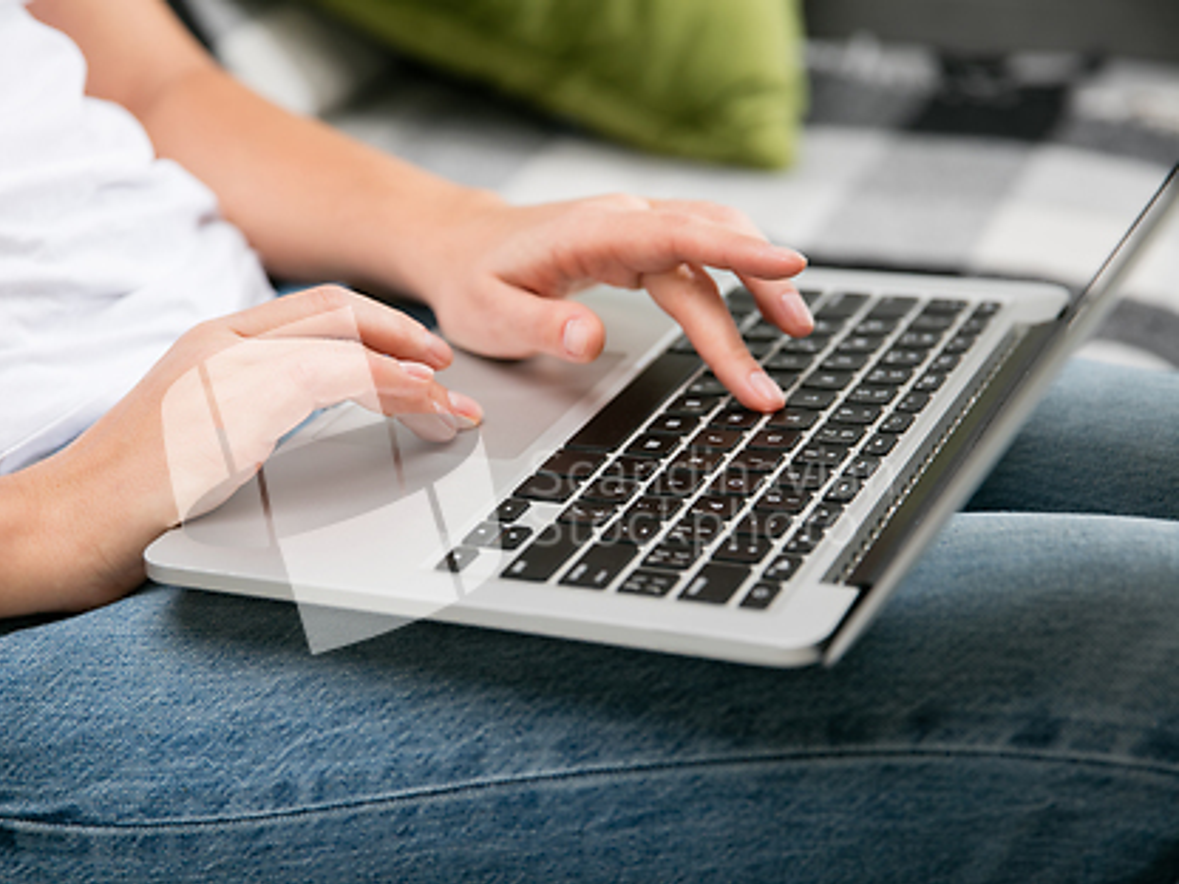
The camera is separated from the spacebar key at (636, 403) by 27.8 in.
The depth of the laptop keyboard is 25.9 in.
